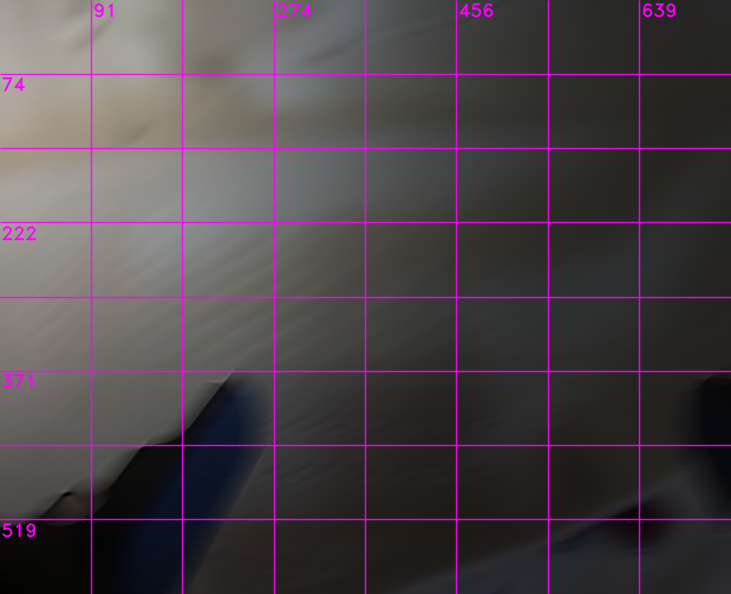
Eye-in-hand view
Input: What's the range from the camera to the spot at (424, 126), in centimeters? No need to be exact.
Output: 22cm
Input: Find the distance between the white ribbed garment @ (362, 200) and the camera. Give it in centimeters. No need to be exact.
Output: 22cm
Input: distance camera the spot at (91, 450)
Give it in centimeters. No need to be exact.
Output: 23cm
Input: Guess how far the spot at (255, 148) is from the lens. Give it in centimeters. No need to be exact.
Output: 23cm
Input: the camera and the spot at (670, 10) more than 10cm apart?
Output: yes
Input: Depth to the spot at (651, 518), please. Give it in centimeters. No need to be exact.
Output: 19cm
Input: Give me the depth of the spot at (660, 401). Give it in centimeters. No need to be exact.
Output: 20cm
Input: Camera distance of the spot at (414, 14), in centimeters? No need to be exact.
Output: 23cm
